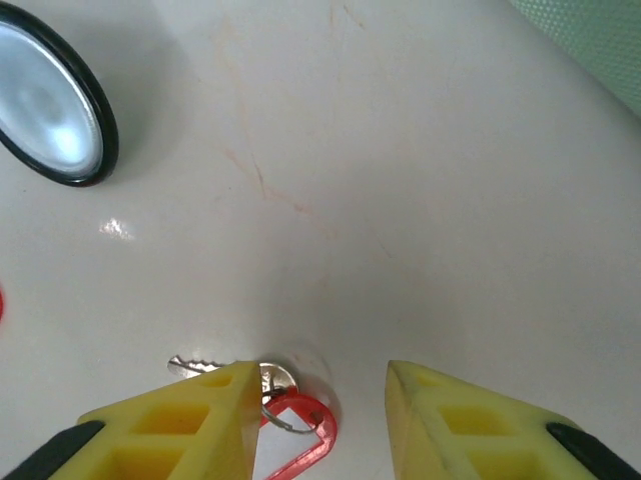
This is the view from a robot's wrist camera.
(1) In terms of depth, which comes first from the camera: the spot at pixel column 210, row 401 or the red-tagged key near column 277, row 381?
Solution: the spot at pixel column 210, row 401
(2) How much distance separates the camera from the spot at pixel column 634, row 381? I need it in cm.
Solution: approximately 10.3 centimeters
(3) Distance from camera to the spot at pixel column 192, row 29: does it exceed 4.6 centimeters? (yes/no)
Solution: yes
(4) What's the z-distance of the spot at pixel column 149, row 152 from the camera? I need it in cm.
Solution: approximately 11.1 centimeters
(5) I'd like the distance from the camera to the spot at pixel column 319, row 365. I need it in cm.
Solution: approximately 11.2 centimeters
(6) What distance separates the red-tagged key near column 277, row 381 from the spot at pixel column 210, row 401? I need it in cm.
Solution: approximately 4.4 centimeters
